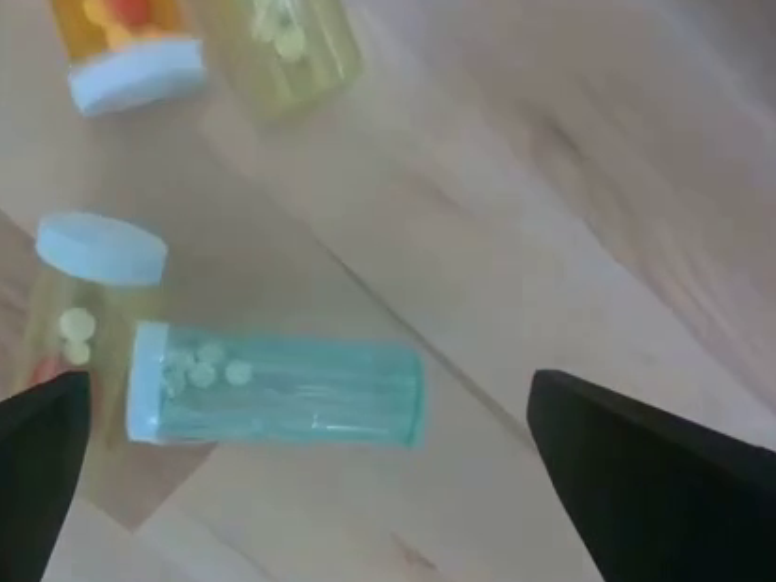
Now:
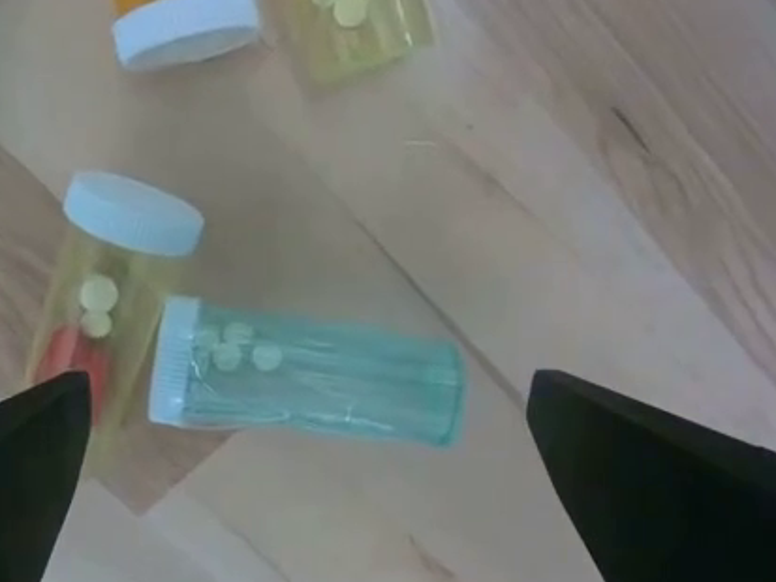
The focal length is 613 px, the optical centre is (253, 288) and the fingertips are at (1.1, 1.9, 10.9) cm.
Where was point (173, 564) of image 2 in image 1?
[167, 575]
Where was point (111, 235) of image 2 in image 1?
[82, 270]
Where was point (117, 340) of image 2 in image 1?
[97, 366]
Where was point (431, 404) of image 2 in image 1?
[395, 408]
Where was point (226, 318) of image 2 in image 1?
[199, 339]
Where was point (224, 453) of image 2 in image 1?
[207, 467]
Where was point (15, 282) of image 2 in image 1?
out of view
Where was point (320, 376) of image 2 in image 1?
[290, 387]
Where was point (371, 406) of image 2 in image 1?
[338, 413]
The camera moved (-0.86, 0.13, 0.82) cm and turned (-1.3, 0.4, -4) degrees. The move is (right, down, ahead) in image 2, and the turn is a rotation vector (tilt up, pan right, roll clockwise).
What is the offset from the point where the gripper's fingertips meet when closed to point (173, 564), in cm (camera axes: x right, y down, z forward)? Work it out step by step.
In image 1: (167, 575)
Lens distortion: small
With the camera's turn undone = (167, 575) rotated by (1.3, -0.4, 4) degrees = (144, 552)
Shift in x = 144 − 173 = -29 px
Pixels from centre = 144 − 253 = -109 px
Depth = (focal length × move right − pixels from centre × move ahead) / shift = (613 × (-0.86) − (-109) × 0.82) / (-29) = (-527.18 − (-89.38)) / (-29) = -437.8 / (-29) = 15.1 cm
Right of the camera = (x − centre x) × depth / focal length = (173 − 253) × 15.1 / 613 = -2.0 cm
Down from the camera = (y − centre y) × depth / focal length = (564 − 288) × 15.1 / 613 = 6.8 cm
From the fingertips = (right, down, depth) − fingertips = (-2.0, 6.8, 15.1) − (1.1, 1.9, 10.9) = (-3.1, 4.9, 4.2) cm
Would closing now pinch that exact spot? no
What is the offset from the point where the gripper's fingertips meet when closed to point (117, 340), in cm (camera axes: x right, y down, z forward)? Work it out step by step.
In image 1: (97, 366)
Lens distortion: small
With the camera's turn undone = (97, 366) rotated by (1.3, -0.4, 4) degrees = (88, 341)
Shift in x = 88 − 117 = -29 px
Pixels from centre = 88 − 253 = -165 px
Depth = (focal length × move right − pixels from centre × move ahead) / shift = (613 × (-0.86) − (-165) × 0.82) / (-29) = (-527.18 − (-135.3)) / (-29) = -391.88 / (-29) = 13.5 cm
Right of the camera = (x − centre x) × depth / focal length = (117 − 253) × 13.5 / 613 = -3.0 cm
Down from the camera = (y − centre y) × depth / focal length = (340 − 288) × 13.5 / 613 = 1.1 cm
From the fingertips = (right, down, depth) − fingertips = (-3.0, 1.1, 13.5) − (1.1, 1.9, 10.9) = (-4.1, -0.8, 2.6) cm
Would closing now pinch that exact spot? no
